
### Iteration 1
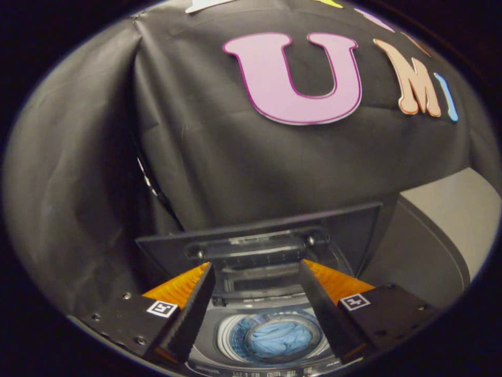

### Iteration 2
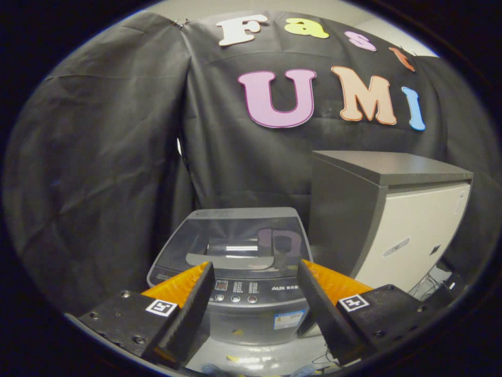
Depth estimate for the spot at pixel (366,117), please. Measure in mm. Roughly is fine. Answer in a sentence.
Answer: The depth is 503 mm.
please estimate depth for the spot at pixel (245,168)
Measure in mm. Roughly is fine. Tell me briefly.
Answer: Depth: 581 mm.
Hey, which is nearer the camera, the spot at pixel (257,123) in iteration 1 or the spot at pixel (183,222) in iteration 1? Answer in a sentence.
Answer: The spot at pixel (257,123) in iteration 1 is nearer.
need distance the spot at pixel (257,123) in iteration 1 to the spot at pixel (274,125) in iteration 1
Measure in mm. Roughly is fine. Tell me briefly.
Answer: About 36 mm, straight-line.
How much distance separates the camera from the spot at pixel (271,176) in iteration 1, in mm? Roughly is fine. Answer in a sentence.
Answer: It's about 394 mm away.
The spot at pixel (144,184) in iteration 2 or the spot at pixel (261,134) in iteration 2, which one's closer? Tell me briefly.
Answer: Looks like the spot at pixel (144,184) in iteration 2.
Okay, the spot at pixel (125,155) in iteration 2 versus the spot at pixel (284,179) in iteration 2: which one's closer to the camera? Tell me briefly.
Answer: the spot at pixel (125,155) in iteration 2
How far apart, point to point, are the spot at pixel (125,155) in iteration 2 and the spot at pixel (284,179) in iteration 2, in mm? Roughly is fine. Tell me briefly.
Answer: Looks like 503 mm.
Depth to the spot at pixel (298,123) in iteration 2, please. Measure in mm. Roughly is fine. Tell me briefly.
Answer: Looks like 528 mm.
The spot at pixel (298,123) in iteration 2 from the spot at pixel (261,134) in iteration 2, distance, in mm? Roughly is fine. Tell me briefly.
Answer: 134 mm or so.
